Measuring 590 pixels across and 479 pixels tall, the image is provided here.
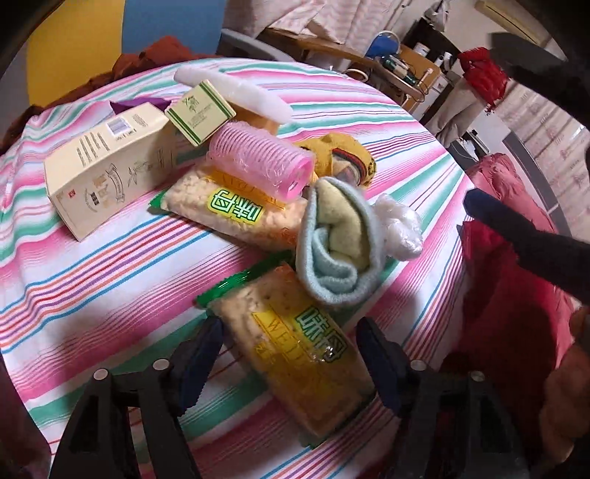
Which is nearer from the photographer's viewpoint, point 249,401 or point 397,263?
point 249,401

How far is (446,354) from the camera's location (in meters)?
0.154

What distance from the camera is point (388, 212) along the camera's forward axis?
0.544 ft

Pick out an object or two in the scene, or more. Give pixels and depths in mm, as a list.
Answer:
- yellow cracker packet (295, 353): 105 mm
- pink ribbed hair roller (257, 165): 121 mm

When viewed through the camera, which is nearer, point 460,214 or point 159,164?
point 159,164

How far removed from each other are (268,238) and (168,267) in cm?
6.5

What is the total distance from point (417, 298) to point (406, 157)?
24.1cm

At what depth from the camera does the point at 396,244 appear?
0.502ft

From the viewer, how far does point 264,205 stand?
5.56 inches

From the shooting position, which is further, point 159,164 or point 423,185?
point 423,185

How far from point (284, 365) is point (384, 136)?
14.04 inches

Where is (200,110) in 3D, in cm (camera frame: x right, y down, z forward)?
(-4.9, -8.1, 9.9)

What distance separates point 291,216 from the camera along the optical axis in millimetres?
145

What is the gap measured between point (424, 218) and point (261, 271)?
210 mm

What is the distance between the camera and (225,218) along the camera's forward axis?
0.134 m

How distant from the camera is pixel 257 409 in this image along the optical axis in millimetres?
103

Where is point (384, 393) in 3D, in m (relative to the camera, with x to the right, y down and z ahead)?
(0.037, 0.054, 0.072)

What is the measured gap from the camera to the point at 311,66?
0.368 m
